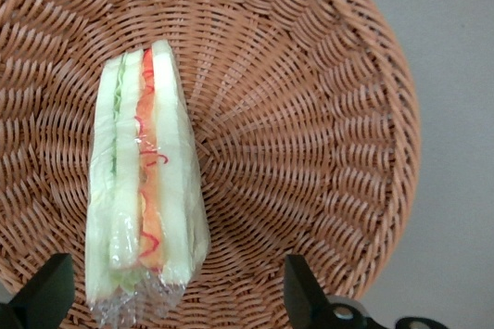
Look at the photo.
Under 350 mm from my fingertips to the basket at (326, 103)? True or false?
Answer: true
